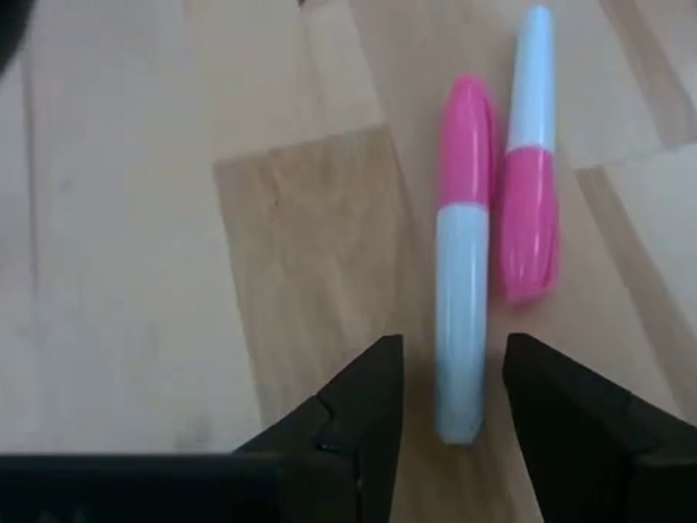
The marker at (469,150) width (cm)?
Maybe 1.1 cm.
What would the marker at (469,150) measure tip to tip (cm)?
Probably 8.7 cm.
